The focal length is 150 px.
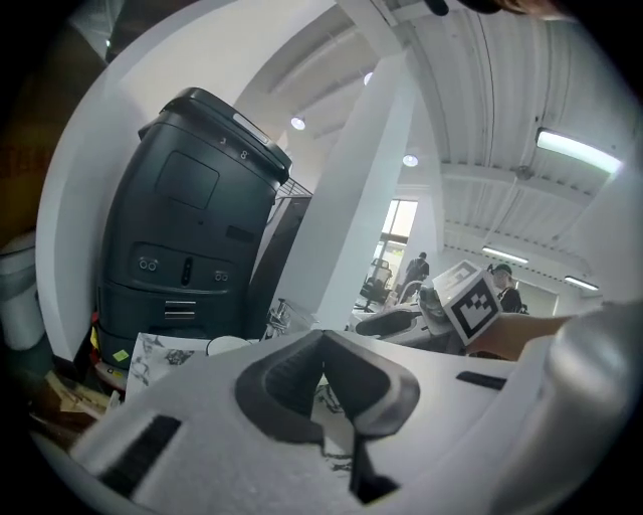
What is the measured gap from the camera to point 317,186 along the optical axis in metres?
0.581

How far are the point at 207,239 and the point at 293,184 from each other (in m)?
5.519

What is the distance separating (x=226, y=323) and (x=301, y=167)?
17.553ft

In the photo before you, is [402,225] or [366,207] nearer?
[366,207]

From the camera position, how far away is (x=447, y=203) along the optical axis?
95.08 inches

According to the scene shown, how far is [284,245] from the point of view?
2.686 feet

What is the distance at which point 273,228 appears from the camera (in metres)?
0.949

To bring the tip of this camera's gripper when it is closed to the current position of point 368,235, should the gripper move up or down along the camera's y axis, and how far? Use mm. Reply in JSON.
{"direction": "up", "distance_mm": 124}

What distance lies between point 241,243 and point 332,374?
530 millimetres

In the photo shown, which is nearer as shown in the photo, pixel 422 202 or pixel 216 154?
pixel 216 154

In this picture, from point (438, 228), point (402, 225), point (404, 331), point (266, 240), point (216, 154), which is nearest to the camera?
point (404, 331)

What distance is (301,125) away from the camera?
386.8cm

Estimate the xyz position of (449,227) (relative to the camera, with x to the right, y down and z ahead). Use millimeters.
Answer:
(3240, -730, 3147)

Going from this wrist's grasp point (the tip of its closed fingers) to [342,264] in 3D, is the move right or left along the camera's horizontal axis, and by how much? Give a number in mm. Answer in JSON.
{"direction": "right", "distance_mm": 52}

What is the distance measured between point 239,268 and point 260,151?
0.418 m

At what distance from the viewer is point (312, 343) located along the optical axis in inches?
3.53

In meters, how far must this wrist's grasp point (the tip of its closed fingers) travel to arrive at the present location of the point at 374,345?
0.039

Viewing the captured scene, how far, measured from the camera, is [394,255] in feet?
18.338

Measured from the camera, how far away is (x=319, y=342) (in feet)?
0.312

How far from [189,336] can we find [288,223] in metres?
0.719

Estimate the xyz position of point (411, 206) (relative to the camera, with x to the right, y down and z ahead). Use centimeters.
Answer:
(361.5, -201.4, 544.1)

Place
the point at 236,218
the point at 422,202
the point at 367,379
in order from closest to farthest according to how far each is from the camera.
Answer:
the point at 367,379 < the point at 236,218 < the point at 422,202

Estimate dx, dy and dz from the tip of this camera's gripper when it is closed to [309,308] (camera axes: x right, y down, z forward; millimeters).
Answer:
(-44, 104, 338)

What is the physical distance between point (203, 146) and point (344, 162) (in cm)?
46.7

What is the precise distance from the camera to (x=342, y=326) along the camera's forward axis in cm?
54.7

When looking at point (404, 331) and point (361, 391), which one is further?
point (404, 331)

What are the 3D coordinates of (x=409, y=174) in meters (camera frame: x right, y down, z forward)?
(3.091, -2.897, 4.537)
